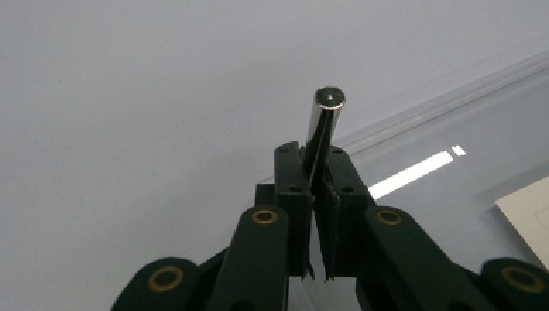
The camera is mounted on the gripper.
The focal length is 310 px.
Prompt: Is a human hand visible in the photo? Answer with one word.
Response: No

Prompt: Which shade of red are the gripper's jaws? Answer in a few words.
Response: They're black, not red.

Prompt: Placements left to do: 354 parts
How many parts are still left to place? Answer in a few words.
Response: 354 parts

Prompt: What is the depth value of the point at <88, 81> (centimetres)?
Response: About 16.2 cm

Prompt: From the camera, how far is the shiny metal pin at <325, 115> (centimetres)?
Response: About 7.4 cm

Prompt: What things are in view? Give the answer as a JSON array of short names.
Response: ["robot gripper", "shiny metal pin", "clear plastic panel", "pale beige flat piece", "plain light surface"]

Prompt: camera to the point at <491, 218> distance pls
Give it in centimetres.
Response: About 12.4 cm

